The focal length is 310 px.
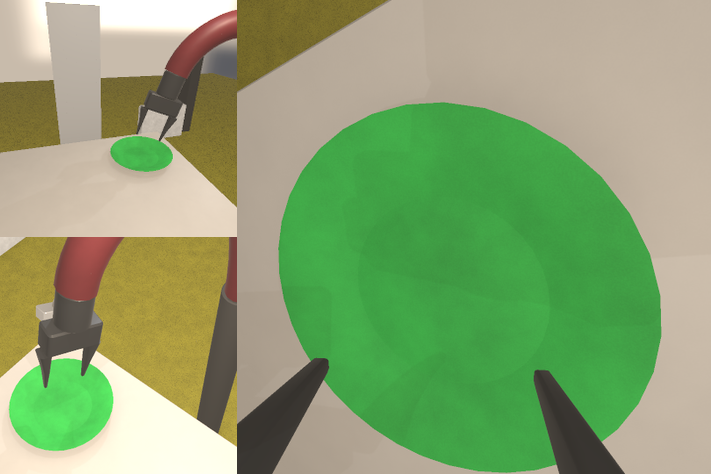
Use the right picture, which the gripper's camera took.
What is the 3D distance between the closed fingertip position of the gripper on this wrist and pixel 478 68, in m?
0.140

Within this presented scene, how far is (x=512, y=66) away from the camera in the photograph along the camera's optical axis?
0.150 m

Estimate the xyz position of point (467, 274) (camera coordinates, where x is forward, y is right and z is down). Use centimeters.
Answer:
(18.2, -0.4, 2.2)

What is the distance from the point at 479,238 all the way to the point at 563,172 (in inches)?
2.30

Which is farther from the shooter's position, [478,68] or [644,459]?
[644,459]

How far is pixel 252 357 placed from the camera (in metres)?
0.267

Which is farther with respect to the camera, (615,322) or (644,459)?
(644,459)

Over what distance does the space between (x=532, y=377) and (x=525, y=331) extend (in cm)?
2.9

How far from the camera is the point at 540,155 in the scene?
13.7cm

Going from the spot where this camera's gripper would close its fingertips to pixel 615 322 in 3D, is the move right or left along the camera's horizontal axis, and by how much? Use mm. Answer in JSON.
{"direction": "right", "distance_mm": 84}

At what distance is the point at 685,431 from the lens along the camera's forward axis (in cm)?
17.9

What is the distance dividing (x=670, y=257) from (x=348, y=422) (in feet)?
0.876

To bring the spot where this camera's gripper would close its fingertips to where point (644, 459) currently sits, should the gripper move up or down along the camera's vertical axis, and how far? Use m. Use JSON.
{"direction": "down", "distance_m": 0.079}

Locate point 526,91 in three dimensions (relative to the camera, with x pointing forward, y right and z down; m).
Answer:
(0.152, 0.025, -0.070)

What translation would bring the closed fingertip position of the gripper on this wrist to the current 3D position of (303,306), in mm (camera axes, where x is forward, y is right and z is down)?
(87, -100, -2)

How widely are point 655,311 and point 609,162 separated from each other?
0.070 m

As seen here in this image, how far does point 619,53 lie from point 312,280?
211 mm

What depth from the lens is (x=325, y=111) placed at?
0.182 m

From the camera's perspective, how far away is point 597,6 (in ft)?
0.448

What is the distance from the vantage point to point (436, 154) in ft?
0.514

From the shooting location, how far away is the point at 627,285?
0.144m

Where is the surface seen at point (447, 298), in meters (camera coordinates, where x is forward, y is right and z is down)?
(0.190, -0.016, 0.038)

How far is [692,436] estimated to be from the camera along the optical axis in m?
0.178

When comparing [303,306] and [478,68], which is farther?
[303,306]
